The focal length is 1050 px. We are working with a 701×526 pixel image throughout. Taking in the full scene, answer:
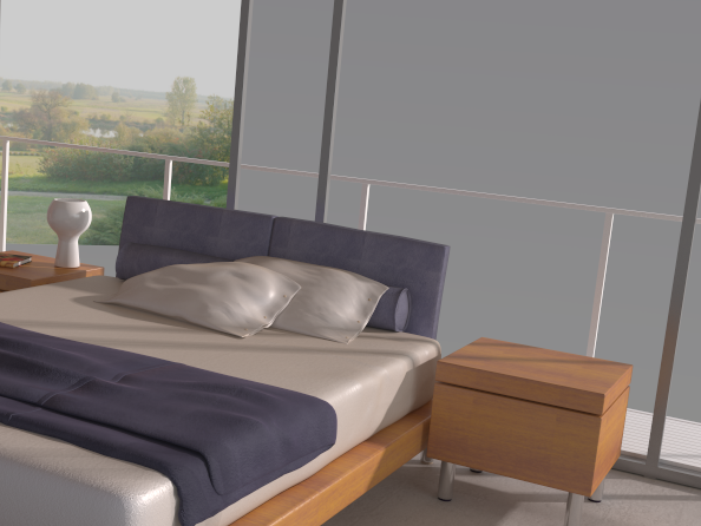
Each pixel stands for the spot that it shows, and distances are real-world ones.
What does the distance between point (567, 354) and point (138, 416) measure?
6.84 feet

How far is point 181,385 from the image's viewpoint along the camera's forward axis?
3216 millimetres

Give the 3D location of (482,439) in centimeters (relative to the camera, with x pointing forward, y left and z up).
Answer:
(398, -49, -66)

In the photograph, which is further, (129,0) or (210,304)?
(129,0)

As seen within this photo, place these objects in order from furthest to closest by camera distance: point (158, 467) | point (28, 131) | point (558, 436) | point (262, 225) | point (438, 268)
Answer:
point (28, 131), point (262, 225), point (438, 268), point (558, 436), point (158, 467)

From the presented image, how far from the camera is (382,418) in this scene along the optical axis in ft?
12.6

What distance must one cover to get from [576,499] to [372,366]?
35.4 inches

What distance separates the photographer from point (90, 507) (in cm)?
246

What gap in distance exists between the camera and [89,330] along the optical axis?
3.93m

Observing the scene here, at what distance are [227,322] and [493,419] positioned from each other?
1.10 m

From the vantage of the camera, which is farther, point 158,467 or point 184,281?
point 184,281

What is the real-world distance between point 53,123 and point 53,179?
4.22ft

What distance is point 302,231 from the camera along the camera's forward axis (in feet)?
15.6

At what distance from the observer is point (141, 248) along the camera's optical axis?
493 centimetres

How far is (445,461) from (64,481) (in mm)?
1897

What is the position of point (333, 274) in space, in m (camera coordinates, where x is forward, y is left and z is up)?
(4.45, 0.07, -0.05)

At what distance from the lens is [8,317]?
401cm

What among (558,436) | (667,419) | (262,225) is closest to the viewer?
(558,436)

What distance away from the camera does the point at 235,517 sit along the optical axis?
9.54 ft

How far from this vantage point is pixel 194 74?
2453 cm

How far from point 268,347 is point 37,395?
1.16 m

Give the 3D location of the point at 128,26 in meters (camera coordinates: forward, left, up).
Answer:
(23.65, 5.07, 5.40)

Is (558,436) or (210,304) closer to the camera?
(558,436)
